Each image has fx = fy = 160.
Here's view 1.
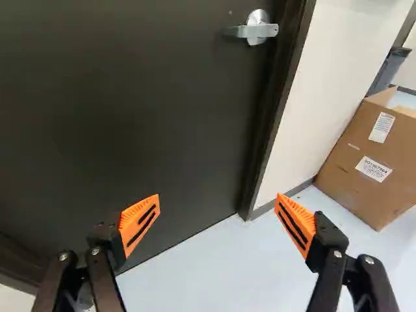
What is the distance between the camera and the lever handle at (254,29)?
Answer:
about 365 millimetres
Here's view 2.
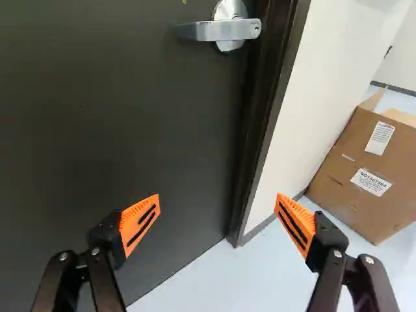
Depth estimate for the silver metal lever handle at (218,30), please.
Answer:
about 228 millimetres
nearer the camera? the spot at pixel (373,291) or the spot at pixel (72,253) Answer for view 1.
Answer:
the spot at pixel (373,291)
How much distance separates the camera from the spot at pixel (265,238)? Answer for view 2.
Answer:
about 939 millimetres
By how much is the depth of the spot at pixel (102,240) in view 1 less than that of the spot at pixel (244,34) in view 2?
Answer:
145 millimetres
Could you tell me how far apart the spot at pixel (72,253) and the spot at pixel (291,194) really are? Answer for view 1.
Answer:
about 1257 millimetres
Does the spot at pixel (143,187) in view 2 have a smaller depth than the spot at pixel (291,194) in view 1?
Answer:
yes
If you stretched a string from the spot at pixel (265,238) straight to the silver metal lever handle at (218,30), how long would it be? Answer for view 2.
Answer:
about 1016 millimetres
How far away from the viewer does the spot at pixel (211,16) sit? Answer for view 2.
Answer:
about 272 millimetres
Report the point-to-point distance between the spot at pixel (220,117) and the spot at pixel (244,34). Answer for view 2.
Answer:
about 185 millimetres
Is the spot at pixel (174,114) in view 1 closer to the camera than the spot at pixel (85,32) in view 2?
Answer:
no
